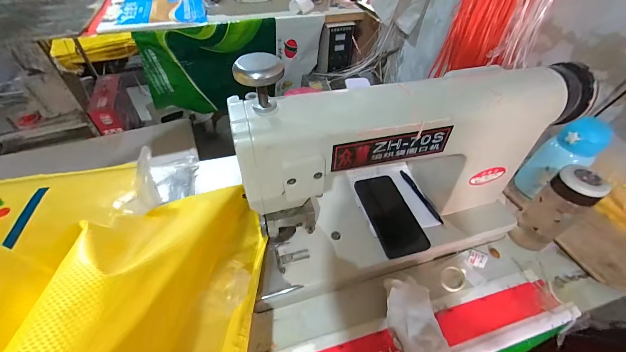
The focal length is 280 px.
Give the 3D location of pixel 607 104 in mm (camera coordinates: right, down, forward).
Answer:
(744, -180, 710)

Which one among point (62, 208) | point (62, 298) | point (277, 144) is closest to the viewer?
point (62, 298)

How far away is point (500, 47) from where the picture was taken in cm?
84.9

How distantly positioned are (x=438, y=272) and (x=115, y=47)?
258.2 centimetres

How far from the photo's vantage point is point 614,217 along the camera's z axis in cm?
54.6

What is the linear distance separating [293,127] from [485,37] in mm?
865

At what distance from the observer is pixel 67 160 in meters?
1.54

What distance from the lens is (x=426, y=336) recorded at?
0.40m

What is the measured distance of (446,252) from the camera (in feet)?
1.68

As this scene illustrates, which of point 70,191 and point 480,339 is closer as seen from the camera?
point 480,339

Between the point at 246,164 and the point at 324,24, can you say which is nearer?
the point at 246,164

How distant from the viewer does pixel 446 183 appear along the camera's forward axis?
49.1cm

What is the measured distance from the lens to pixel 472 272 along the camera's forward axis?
49.5 centimetres

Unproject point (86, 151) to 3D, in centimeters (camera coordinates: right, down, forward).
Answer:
(-126.9, -13.7, 157.1)

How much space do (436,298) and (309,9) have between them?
1.57 meters

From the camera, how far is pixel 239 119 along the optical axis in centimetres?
31.1

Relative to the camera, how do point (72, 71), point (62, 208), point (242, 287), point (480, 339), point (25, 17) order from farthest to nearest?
point (72, 71)
point (25, 17)
point (62, 208)
point (480, 339)
point (242, 287)

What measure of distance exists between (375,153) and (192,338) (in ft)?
0.99

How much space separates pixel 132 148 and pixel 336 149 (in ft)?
5.72

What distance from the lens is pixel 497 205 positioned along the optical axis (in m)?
0.52

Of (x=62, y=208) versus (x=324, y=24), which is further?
(x=324, y=24)

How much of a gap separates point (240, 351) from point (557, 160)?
630 millimetres

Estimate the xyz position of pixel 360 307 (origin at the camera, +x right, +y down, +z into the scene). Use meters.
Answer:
(0.076, 0.208, 0.445)
